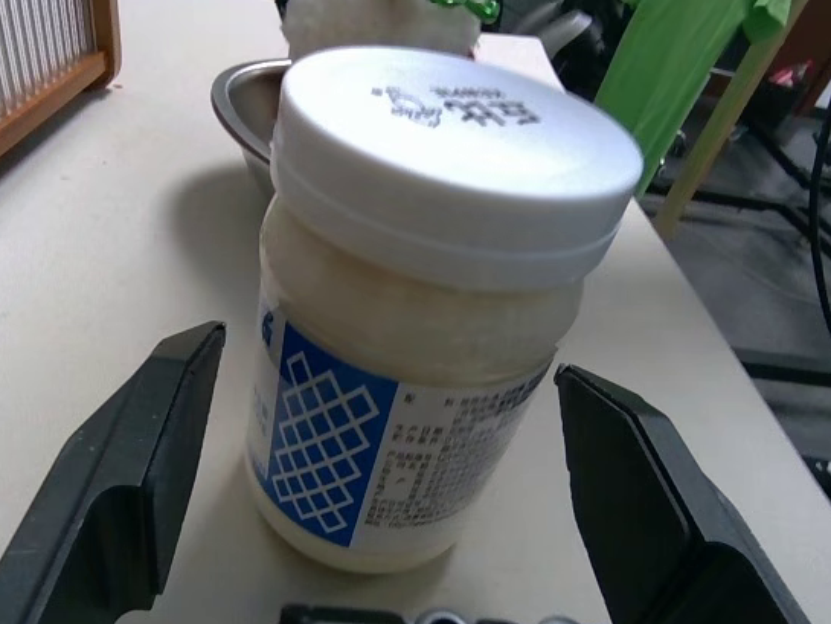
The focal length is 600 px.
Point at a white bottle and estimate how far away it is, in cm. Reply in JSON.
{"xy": [452, 199], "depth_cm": 7.8}
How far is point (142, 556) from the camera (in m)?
0.07
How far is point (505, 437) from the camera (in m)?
0.12
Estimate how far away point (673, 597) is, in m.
0.07
